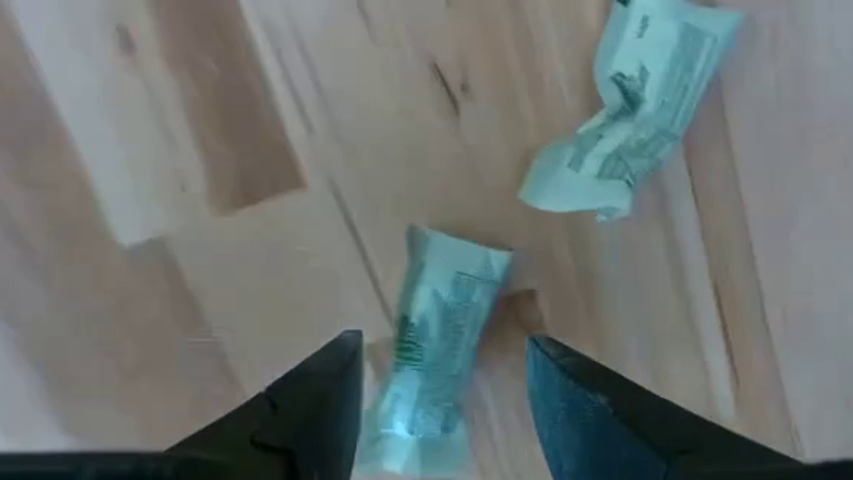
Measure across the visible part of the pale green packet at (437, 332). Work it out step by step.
Real size ≈ 6.1 cm
Endpoints: (407, 476), (458, 239)
Apparent size = √((458 - 407)² + (476 - 239)²) = 242 px
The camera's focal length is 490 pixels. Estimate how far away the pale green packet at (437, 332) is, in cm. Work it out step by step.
Depth = focal length · real size / apparent size = 490 · 6.1 / 242 = 12.4 cm
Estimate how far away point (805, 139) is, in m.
0.120
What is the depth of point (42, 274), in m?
0.111
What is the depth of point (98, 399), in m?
0.117
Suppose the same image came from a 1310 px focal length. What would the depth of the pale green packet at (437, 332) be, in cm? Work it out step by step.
Depth = focal length · real size / apparent size = 1310 · 6.1 / 242 = 33.0 cm
